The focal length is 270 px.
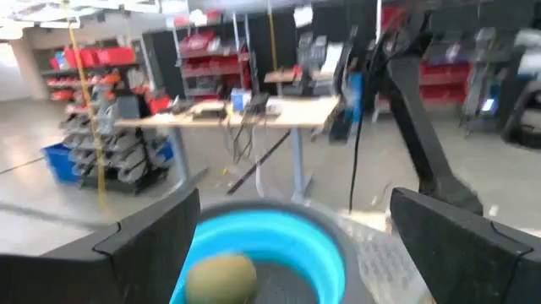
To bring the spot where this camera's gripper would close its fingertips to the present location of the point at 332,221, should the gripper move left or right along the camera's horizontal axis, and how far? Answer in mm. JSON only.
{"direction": "right", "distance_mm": 51}

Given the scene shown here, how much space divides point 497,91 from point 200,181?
342.9 centimetres

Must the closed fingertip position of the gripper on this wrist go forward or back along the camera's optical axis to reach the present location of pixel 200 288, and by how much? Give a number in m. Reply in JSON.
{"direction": "forward", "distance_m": 0.153}

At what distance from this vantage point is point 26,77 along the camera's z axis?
15.341ft

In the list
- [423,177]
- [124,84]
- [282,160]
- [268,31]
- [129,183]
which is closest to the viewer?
[423,177]

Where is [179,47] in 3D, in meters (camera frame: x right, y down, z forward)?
(-1.626, -1.873, 4.768)

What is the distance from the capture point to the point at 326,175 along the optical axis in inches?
107.67

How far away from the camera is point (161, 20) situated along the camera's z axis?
474.4 cm

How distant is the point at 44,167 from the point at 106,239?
15.672 ft

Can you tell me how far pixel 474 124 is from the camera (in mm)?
3219

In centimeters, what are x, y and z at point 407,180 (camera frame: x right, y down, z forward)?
(123.2, 23.4, 248.4)

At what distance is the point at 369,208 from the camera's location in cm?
216.9

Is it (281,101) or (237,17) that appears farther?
(237,17)

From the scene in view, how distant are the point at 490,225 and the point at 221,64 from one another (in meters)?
4.951

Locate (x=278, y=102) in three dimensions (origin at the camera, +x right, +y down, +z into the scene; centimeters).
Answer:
(5.0, -43.7, 230.3)

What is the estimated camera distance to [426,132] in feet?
1.411

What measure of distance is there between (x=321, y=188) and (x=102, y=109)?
6.909 feet

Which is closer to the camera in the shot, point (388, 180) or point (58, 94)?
point (388, 180)

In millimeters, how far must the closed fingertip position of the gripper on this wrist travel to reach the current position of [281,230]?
214

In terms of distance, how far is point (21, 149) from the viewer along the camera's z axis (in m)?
4.028

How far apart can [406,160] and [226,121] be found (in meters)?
1.952

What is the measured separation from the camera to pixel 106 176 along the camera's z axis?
2.835m

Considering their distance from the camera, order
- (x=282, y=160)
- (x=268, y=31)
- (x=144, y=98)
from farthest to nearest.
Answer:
1. (x=268, y=31)
2. (x=282, y=160)
3. (x=144, y=98)

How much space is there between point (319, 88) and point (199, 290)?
3236 mm

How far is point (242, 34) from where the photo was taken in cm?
453.4

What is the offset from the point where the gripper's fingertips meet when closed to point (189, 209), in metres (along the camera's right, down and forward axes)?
(-0.039, 0.000, -0.013)

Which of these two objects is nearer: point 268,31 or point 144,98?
point 144,98
